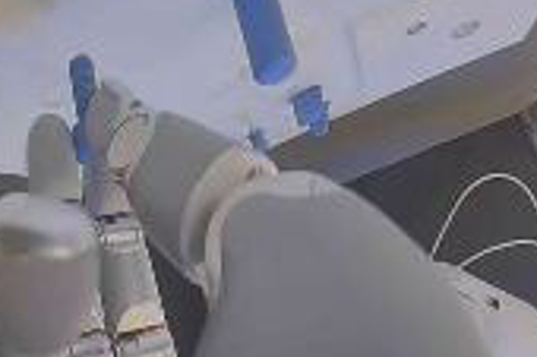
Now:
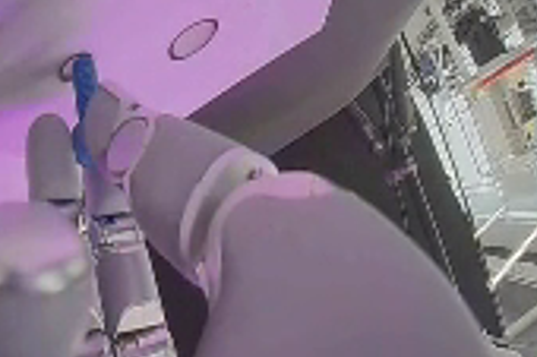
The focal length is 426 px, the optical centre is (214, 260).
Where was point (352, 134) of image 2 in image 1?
[521, 138]
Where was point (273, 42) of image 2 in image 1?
[492, 42]
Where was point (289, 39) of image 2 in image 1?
[501, 43]
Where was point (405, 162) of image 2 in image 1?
out of view
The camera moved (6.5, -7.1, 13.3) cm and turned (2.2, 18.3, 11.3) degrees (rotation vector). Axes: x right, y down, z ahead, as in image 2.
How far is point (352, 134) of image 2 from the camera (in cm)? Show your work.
Match in image 1: (521, 138)
Lens distortion: too large to triangulate
Depth by eye ≈ 68.4 cm
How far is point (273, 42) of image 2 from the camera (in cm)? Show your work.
Match in image 1: (492, 42)
Lens distortion: too large to triangulate
Depth by eye ≈ 22.4 cm
